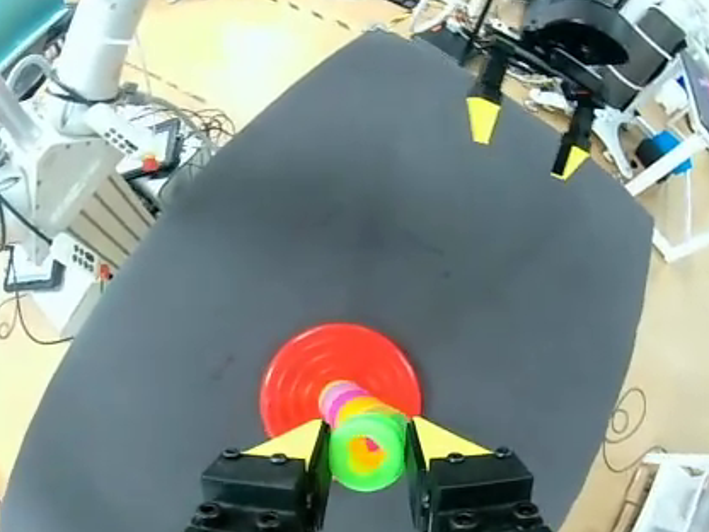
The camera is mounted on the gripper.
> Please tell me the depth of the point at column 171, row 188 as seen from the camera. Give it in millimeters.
Around 931mm.
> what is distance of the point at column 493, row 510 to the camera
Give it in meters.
Around 0.069m.
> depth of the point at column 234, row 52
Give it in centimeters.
Around 150.0cm.
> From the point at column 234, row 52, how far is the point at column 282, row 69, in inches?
Around 12.1in.
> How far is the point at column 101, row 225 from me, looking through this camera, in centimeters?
Around 52.2cm.
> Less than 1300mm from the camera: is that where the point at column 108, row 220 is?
Yep.
